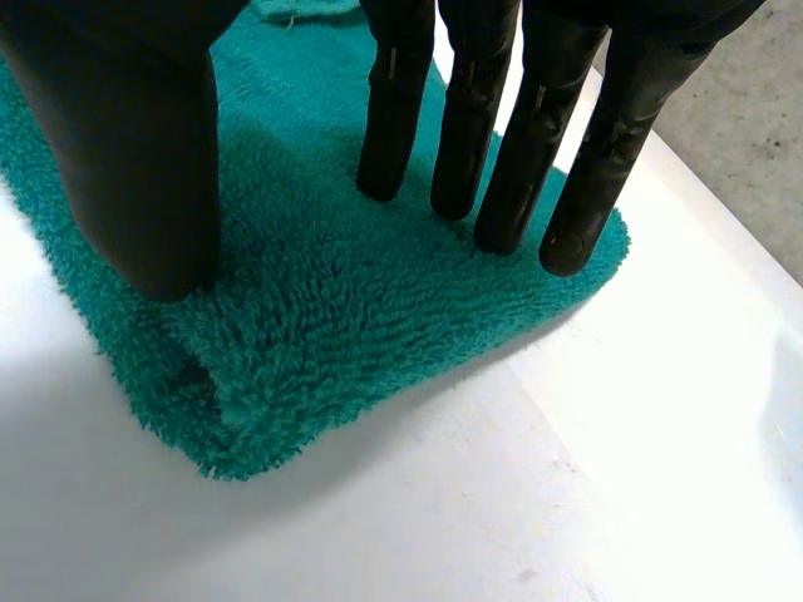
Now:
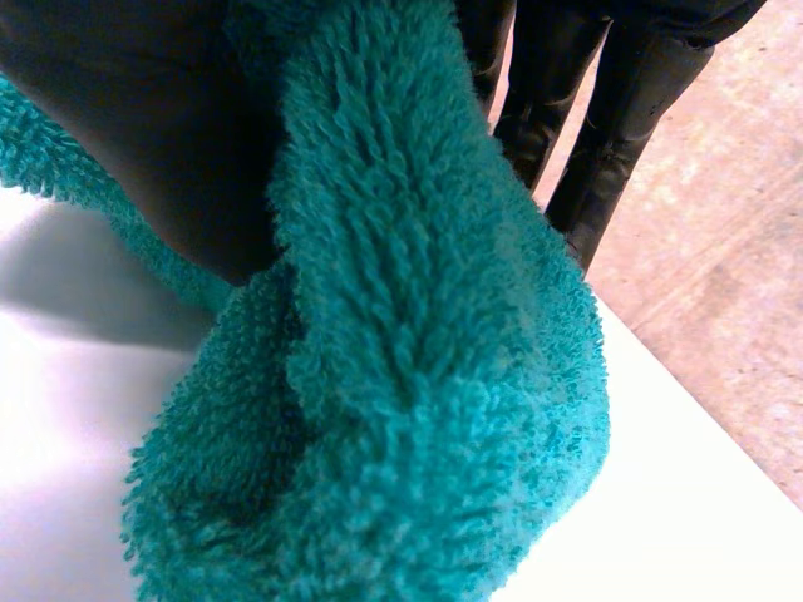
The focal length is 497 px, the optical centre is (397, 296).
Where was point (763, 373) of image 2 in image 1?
[713, 94]
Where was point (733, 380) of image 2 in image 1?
[687, 106]
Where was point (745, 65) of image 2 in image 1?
out of view
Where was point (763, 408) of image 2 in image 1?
[710, 127]
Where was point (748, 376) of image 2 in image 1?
[700, 100]
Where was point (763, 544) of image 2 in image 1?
[670, 210]
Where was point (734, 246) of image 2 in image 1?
out of view
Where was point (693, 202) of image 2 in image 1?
out of view
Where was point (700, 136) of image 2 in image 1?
out of view
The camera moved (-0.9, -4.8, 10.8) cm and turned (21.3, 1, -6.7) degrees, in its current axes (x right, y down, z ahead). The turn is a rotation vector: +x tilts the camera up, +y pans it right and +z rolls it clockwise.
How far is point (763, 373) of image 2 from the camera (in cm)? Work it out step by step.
In image 1: (713, 94)
Lens distortion: small
Corrected for the turn = (713, 94) rotated by (-21.3, -1, 6.7) degrees = (692, 324)
Parallax in x = 692 - 763 = -71 px
Pixels from centre = 692 - 397 = 295 px
Depth = (focal length * move right - pixels from centre * move ahead) / parallax = (497 * (-0.9) - 295 * 10.8) / (-71) = (-447.3 - 3186) / (-71) = -3633.3 / (-71) = 51.2 cm
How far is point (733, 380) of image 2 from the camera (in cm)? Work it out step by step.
In image 1: (687, 106)
Lens distortion: small
Corrected for the turn = (687, 106) rotated by (-21.3, -1, 6.7) degrees = (668, 331)
Parallax in x = 668 - 733 = -65 px
Pixels from centre = 668 - 397 = 271 px
Depth = (focal length * move right - pixels from centre * move ahead) / parallax = (497 * (-0.9) - 271 * 10.8) / (-65) = (-447.3 - 2926.8) / (-65) = -3374.1 / (-65) = 51.9 cm
